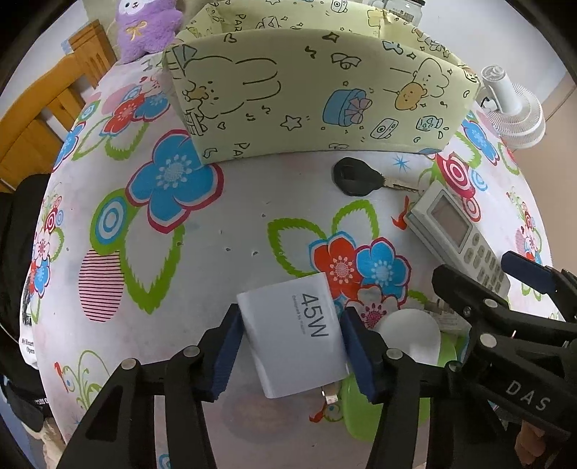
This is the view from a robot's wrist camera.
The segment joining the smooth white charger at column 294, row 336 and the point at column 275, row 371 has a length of 2.0 cm.
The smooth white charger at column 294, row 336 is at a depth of 10.0 cm.
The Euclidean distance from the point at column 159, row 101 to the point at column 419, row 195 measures 27.5 cm.
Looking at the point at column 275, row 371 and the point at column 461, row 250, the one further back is the point at column 461, row 250.
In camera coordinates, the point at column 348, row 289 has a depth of 13.2 cm.
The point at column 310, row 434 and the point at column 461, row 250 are 16.2 cm apart.
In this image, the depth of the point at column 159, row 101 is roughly 16.9 cm.
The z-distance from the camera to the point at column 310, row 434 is 10.6 cm.
